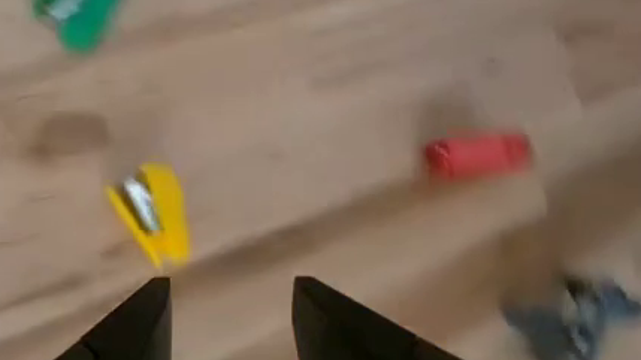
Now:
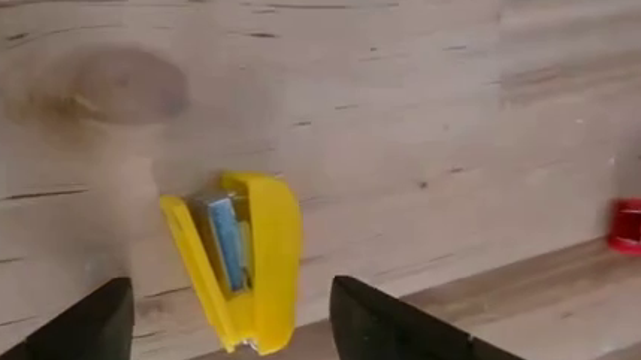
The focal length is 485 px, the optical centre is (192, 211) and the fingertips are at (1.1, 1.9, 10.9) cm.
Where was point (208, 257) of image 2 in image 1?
[133, 216]
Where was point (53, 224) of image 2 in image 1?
[46, 213]
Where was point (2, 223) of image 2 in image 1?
[18, 217]
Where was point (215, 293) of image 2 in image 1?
[141, 234]
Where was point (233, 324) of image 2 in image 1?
[156, 251]
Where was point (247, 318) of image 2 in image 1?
[163, 247]
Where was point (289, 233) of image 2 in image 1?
[176, 195]
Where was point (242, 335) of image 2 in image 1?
[163, 257]
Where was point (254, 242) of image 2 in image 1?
[156, 203]
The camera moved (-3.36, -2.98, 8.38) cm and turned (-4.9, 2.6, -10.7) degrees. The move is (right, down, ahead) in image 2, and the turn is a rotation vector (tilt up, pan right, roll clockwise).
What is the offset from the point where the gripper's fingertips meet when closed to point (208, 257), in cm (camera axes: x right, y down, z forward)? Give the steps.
In image 1: (133, 216)
Lens distortion: small
Corrected for the turn = (133, 216) rotated by (4.9, -2.6, 10.7) degrees = (114, 161)
Shift in y = 161 − 257 = -96 px
Pixels from centre = 161 − 211 = -50 px
Depth = (focal length × move down − pixels from centre × move ahead) / shift = (485 × (-2.98) − (-50) × 8.38) / (-96) = (-1445.3 − (-419)) / (-96) = -1026.3 / (-96) = 10.7 cm
Right of the camera = (x − centre x) × depth / focal length = (208 − 192) × 10.7 / 485 = 0.4 cm
Down from the camera = (y − centre y) × depth / focal length = (257 − 211) × 10.7 / 485 = 1.0 cm
From the fingertips = (right, down, depth) − fingertips = (0.4, 1.0, 10.7) − (1.1, 1.9, 10.9) = (-0.7, -0.9, -0.2) cm
Between the fingers? yes
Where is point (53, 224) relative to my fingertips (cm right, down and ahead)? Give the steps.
In image 1: (46, 213)
Lens distortion: small
Corrected for the turn = (46, 213) rotated by (4.9, -2.6, 10.7) degrees = (27, 142)
Shift in y = 142 − 224 = -82 px
Pixels from centre = 142 − 211 = -69 px
Depth = (focal length × move down − pixels from centre × move ahead) / shift = (485 × (-2.98) − (-69) × 8.38) / (-82) = (-1445.3 − (-578.22)) / (-82) = -867.08 / (-82) = 10.6 cm
Right of the camera = (x − centre x) × depth / focal length = (53 − 192) × 10.6 / 485 = -3.0 cm
Down from the camera = (y − centre y) × depth / focal length = (224 − 211) × 10.6 / 485 = 0.3 cm
From the fingertips = (right, down, depth) − fingertips = (-3.0, 0.3, 10.6) − (1.1, 1.9, 10.9) = (-4.1, -1.6, -0.3) cm
Between the fingers? maybe
